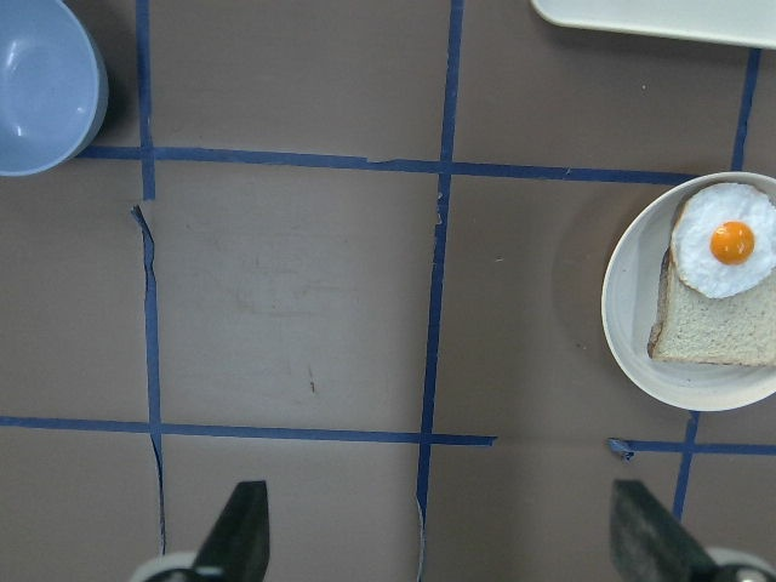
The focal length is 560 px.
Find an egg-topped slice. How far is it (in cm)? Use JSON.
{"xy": [723, 237], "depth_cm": 44.3}
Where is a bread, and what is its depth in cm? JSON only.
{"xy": [731, 330], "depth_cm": 47.3}
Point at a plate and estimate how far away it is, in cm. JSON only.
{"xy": [694, 387], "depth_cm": 49.4}
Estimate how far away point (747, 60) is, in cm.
44.9
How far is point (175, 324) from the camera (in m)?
0.486
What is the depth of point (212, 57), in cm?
44.3
